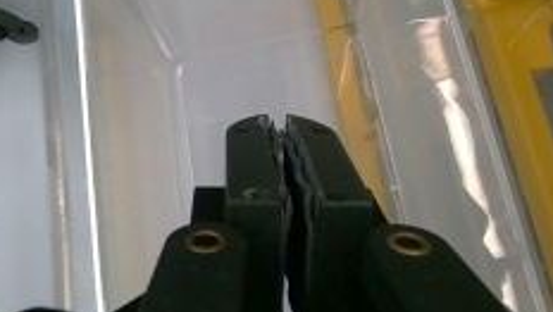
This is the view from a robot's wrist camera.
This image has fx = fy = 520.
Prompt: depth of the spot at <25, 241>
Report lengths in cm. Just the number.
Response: 36.2

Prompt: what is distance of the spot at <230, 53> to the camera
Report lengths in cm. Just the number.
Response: 40.2

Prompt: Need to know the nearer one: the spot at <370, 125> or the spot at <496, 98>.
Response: spot at <496, 98>

